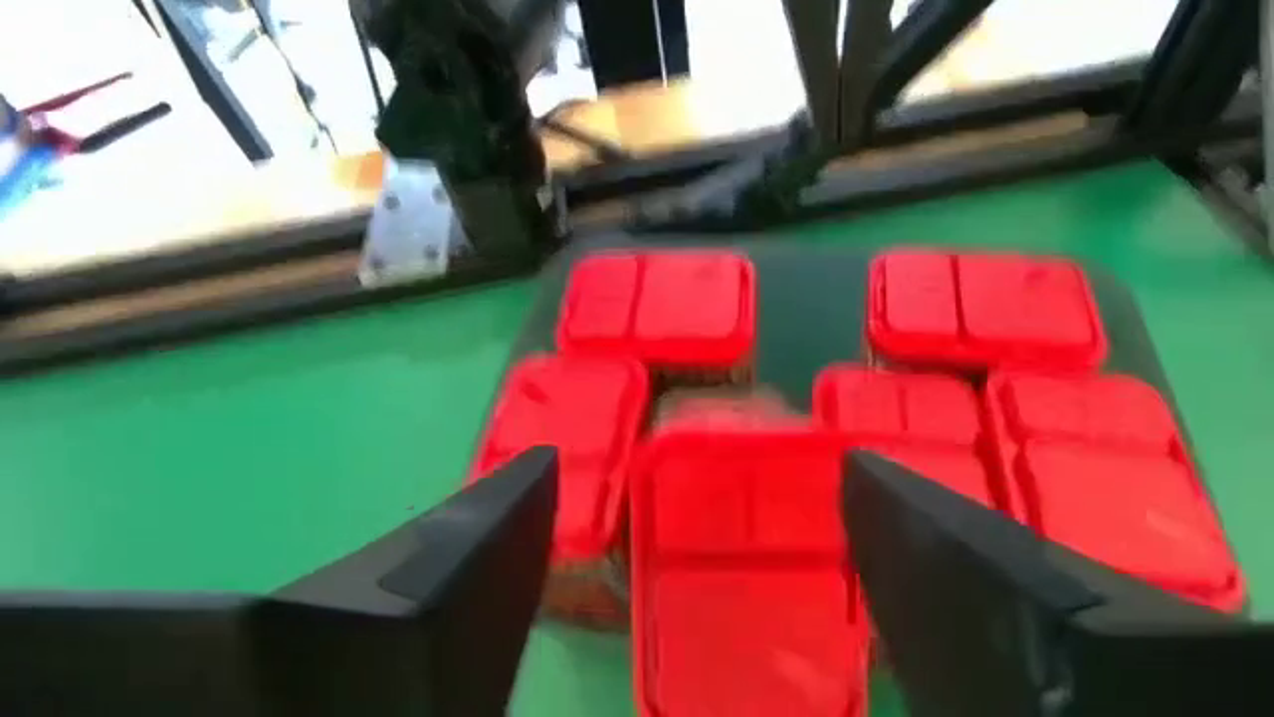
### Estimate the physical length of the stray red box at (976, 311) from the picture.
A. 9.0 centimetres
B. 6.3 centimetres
B

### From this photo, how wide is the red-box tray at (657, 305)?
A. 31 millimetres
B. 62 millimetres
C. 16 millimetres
B

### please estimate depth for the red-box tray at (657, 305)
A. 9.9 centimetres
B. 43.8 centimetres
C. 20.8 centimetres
C

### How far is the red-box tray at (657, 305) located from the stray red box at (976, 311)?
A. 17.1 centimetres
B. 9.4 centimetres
B

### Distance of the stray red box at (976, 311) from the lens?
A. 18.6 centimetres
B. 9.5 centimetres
A

